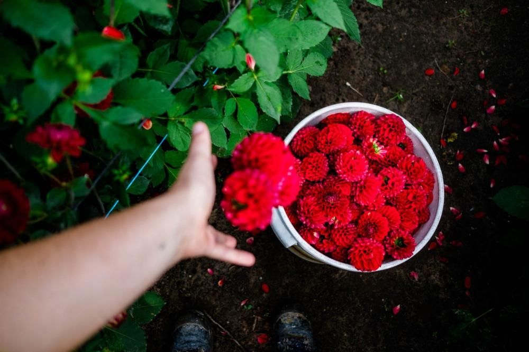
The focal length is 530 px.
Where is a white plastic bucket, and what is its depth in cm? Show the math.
Pixel: (419, 150)
Endpoints: (285, 247), (427, 142)
Apparent span = √((427 - 285)² + (247 - 142)²) = 177 px
Actual span ≈ 31.9 cm
Distance from the camera = focal length · actual span / apparent span = 530 · 31.9 / 177 = 95.5 cm
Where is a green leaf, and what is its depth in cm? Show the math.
Pixel: (143, 95)
Endpoints: (113, 89), (172, 102)
Apparent span = √((172 - 113)² + (102 - 89)²) = 60 px
Actual span ≈ 7.4 cm
Distance from the camera = focal length · actual span / apparent span = 530 · 7.4 / 60 = 65.4 cm
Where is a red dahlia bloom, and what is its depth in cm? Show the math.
Pixel: (248, 199)
Endpoints: (246, 169), (251, 230)
Apparent span = √((251 - 246)² + (230 - 169)²) = 61 px
Actual span ≈ 6.8 cm
Distance from the camera = focal length · actual span / apparent span = 530 · 6.8 / 61 = 59.1 cm
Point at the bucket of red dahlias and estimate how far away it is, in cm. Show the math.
Pixel: (360, 190)
Endpoints: (347, 269), (374, 105)
Apparent span = √((374 - 347)² + (269 - 105)²) = 166 px
Actual span ≈ 28.5 cm
Distance from the camera = focal length · actual span / apparent span = 530 · 28.5 / 166 = 91.0 cm
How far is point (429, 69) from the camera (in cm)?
128.9
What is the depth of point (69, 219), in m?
0.624
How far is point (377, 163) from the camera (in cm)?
94.0
